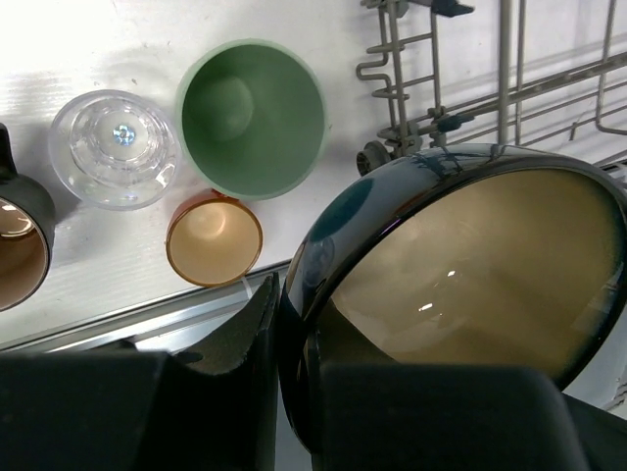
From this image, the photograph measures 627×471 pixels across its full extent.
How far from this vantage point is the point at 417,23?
12.28 inches

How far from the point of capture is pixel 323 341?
84mm

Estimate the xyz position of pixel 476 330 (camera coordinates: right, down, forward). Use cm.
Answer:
(7.2, 4.1, 16.8)

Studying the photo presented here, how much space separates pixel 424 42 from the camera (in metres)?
0.321

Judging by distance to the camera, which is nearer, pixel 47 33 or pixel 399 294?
pixel 399 294

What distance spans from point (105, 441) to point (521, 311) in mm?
163

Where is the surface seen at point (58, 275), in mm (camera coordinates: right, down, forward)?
(-187, 27, 280)

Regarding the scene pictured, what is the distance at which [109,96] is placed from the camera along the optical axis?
0.798ft

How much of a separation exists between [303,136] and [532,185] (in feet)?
0.432

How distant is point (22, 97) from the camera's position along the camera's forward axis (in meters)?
0.232

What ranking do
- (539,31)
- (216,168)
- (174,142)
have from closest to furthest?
(216,168) → (174,142) → (539,31)

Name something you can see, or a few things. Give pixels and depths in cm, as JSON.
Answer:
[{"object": "small orange cup", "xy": [214, 238], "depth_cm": 30.8}]

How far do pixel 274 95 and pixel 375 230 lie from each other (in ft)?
0.606

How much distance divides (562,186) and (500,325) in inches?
2.80

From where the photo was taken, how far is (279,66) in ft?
0.665

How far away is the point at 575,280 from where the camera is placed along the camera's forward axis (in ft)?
0.454

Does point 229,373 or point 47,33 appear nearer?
point 229,373

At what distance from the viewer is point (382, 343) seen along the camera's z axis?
0.546ft
